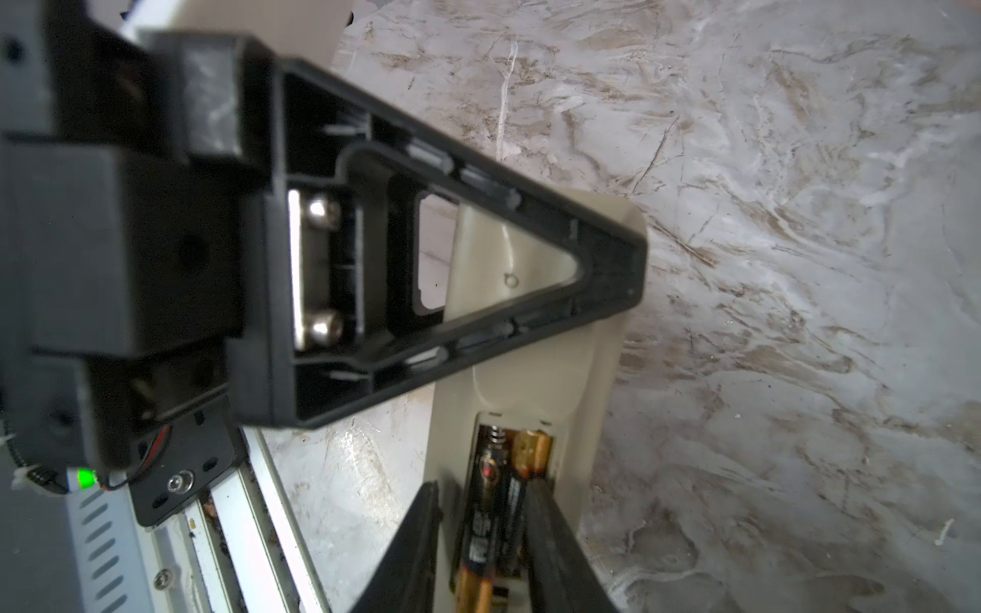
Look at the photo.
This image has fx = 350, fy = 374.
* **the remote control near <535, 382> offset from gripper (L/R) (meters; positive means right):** 0.015
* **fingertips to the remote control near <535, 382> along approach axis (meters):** 0.008
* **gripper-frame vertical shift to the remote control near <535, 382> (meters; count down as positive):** -0.031
